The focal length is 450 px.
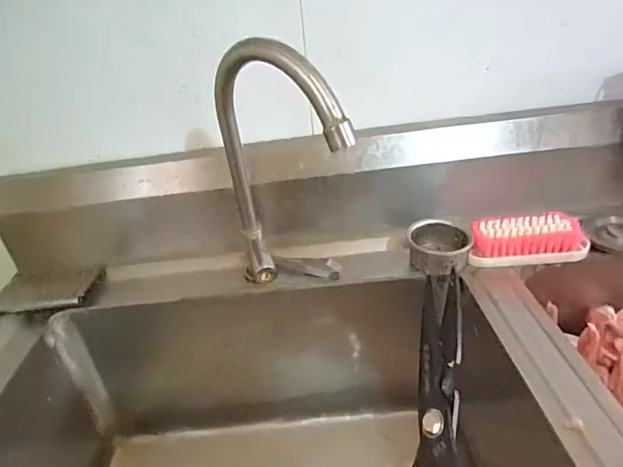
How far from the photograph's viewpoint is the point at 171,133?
0.594 m

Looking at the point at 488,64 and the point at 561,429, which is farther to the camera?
the point at 488,64

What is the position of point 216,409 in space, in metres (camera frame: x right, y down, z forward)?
(-0.142, 0.260, 0.660)

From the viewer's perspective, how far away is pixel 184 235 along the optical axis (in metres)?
0.678

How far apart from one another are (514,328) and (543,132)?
256 millimetres

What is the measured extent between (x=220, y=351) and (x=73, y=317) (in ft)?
0.644

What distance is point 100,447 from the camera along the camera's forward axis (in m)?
0.593

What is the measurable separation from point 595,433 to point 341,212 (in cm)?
34.3

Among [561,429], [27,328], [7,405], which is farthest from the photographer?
[27,328]

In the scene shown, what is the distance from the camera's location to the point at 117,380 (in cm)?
61.5

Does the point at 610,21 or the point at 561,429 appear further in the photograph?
the point at 610,21

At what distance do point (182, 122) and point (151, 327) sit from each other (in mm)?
278

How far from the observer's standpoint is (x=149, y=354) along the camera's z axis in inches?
24.28

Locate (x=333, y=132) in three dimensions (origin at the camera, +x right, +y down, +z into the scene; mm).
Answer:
(16, -75, 337)

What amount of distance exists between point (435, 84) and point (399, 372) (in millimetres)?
382

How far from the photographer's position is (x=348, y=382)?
2.105ft

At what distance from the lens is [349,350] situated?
24.21 inches

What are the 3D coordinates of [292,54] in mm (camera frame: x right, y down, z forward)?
(-14, -133, 335)

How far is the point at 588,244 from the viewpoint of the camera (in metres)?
0.550

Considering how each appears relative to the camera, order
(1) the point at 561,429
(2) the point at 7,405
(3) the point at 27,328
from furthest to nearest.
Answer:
(3) the point at 27,328 > (2) the point at 7,405 > (1) the point at 561,429

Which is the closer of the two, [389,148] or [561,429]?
[561,429]

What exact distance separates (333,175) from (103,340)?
0.374 metres

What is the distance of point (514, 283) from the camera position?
52.1 cm
